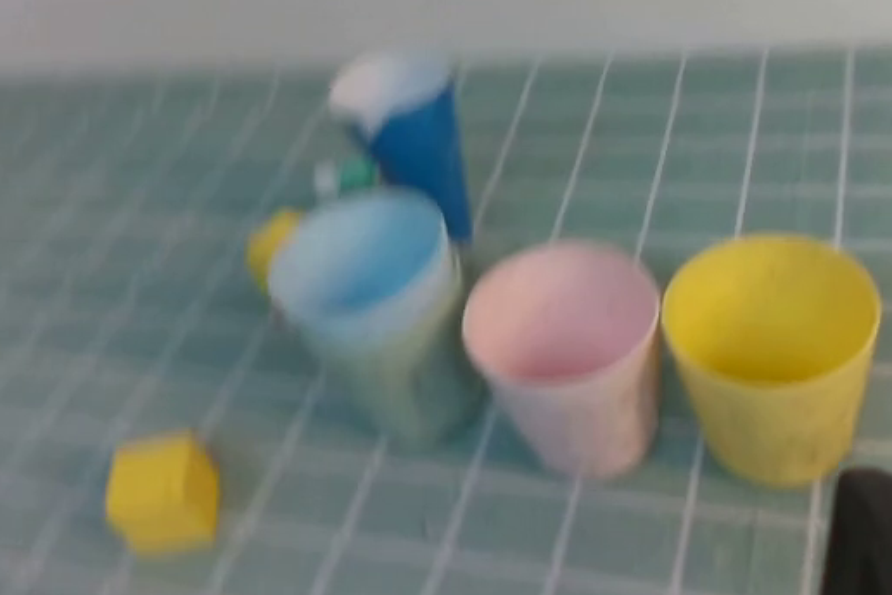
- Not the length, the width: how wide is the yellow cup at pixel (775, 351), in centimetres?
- 7.1 cm
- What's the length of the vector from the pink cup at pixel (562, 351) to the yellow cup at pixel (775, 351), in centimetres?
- 8.8 cm
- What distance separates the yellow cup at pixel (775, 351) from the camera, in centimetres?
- 43.4 cm
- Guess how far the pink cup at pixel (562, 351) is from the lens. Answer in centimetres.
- 45.1 cm
